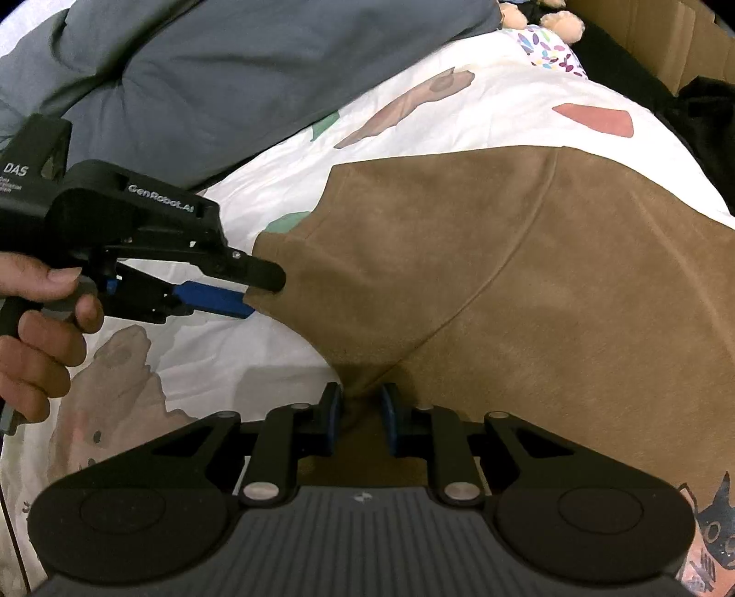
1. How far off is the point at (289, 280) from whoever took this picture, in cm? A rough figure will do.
22 centimeters
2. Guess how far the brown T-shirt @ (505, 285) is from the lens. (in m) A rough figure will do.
0.18 meters
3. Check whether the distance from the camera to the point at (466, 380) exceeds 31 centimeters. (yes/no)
no
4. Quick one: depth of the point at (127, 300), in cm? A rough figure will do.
17 centimeters
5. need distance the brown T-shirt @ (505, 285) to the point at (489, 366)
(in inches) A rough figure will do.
2 inches
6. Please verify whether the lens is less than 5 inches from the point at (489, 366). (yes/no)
no
